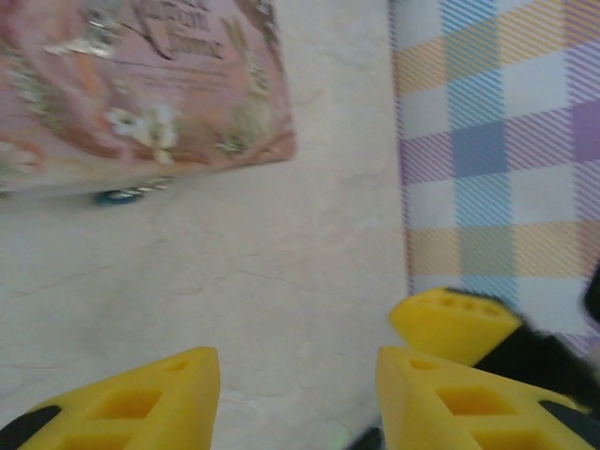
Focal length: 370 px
In terms of depth, which comes first from the camera: pixel column 541, row 123 or pixel column 295, row 21?
Answer:
Pixel column 295, row 21.
Which object has the greater depth, pixel column 458, row 294 or pixel column 35, row 17?
Answer:
Pixel column 458, row 294.
Could you check which is nearer to the camera, pixel column 331, row 283 or pixel column 577, row 396?
Answer:
Pixel column 577, row 396.
